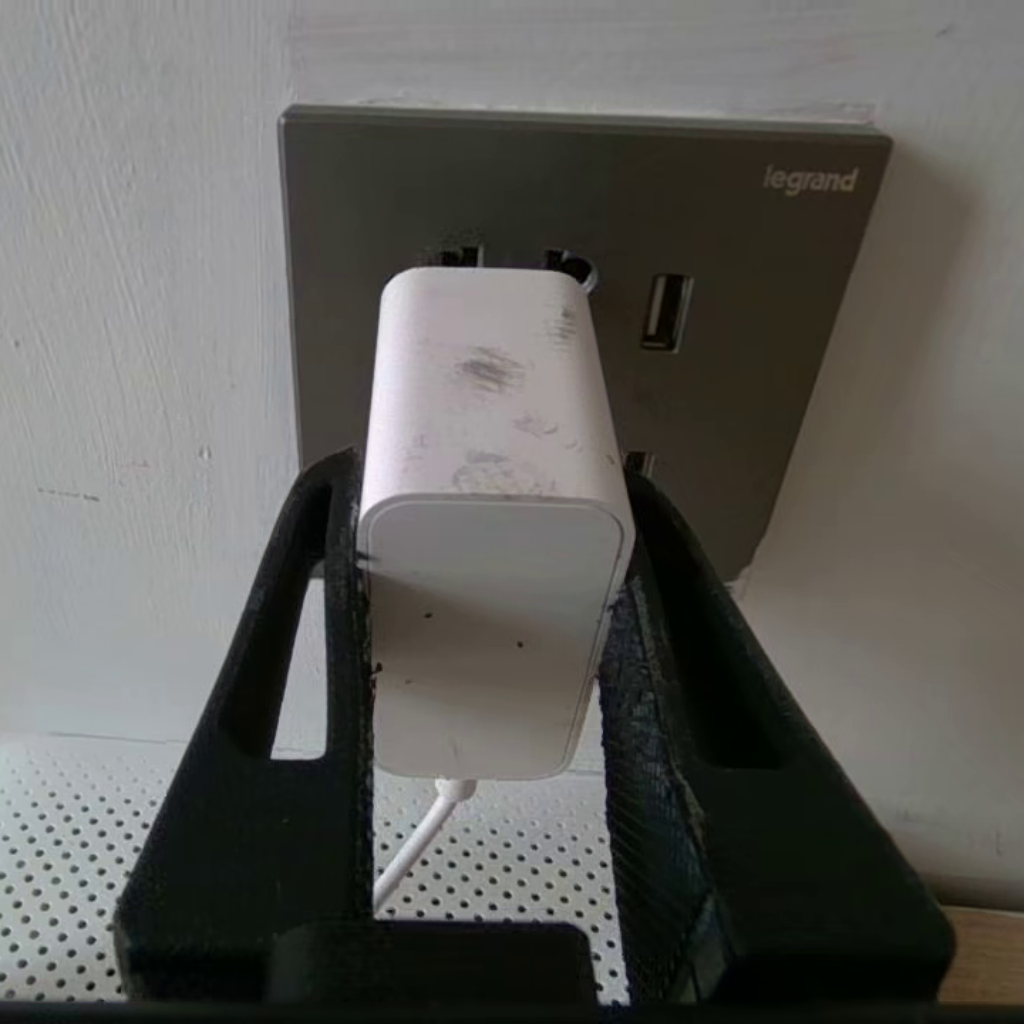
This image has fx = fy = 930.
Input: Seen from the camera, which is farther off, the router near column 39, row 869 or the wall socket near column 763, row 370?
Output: The router is farther.
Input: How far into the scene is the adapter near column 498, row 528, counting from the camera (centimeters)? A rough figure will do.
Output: I'd say 10 centimeters.
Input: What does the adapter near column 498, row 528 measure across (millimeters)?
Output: 30 millimeters, roughly.
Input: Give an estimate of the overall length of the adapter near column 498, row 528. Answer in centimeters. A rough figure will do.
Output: 7 centimeters, roughly.
